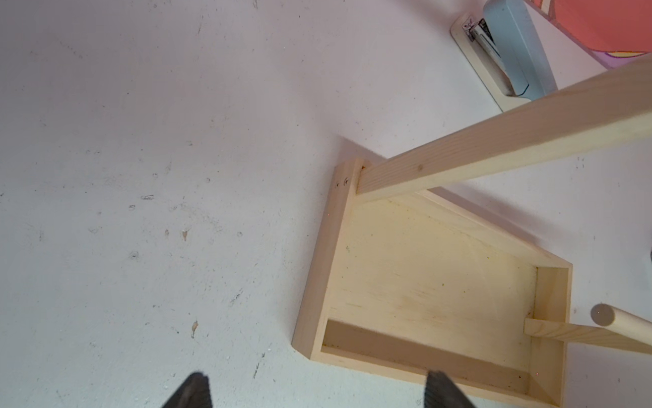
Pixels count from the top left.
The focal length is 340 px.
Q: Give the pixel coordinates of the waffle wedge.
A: No waffle wedge in view, so I can't say.
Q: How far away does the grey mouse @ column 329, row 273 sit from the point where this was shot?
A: I can't spot any grey mouse.
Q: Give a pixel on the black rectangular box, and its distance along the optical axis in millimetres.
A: I can't spot any black rectangular box.
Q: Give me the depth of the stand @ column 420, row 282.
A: 338 mm
